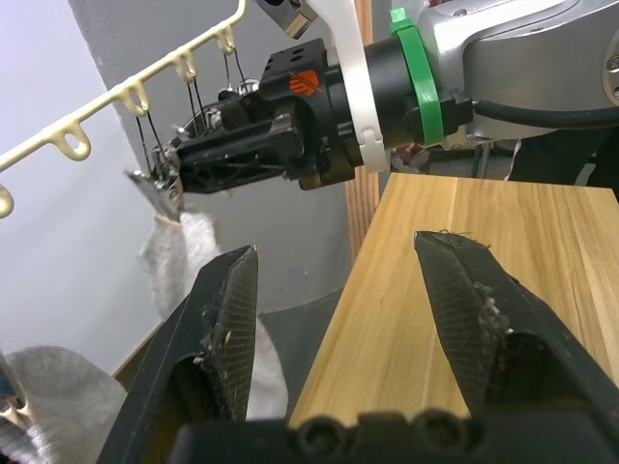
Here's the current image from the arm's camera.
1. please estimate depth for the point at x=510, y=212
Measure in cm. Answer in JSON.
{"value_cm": 48.0}
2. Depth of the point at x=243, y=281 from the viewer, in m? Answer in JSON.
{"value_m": 0.087}
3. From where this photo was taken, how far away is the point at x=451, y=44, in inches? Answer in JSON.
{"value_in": 5.6}
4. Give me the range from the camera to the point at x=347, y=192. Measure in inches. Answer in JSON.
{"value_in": 20.9}
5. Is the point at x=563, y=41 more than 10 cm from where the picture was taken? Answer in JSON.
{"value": true}
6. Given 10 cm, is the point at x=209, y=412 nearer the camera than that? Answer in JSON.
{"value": true}
